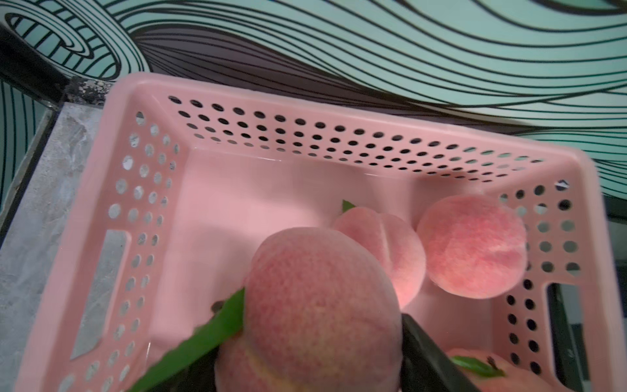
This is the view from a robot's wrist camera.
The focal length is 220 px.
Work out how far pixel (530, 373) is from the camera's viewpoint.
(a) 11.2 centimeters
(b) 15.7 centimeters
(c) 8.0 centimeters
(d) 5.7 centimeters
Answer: (b)
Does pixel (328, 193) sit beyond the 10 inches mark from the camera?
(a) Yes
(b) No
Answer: (b)
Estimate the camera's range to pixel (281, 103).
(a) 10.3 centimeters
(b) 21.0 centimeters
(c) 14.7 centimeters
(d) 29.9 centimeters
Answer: (c)
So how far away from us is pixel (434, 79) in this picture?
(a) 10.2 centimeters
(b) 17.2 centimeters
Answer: (b)
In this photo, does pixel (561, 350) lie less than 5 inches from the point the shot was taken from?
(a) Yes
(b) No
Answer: (b)
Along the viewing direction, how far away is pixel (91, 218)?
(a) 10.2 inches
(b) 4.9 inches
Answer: (b)
